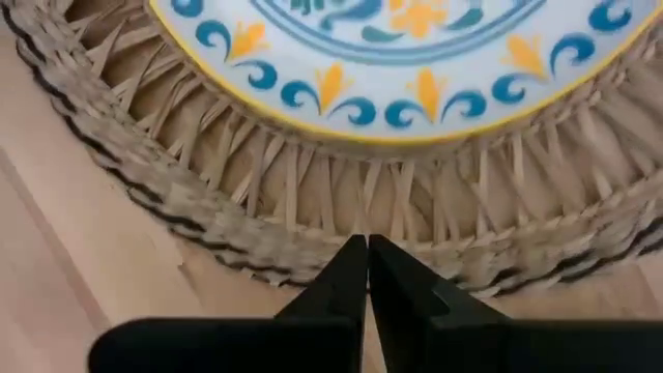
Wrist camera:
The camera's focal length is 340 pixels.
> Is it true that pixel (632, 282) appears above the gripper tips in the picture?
No
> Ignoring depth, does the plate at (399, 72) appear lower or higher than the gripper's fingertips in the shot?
Higher
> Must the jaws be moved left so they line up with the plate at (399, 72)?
No
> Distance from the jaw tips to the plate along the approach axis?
53 mm
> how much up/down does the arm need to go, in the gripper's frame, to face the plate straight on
Up 52 mm
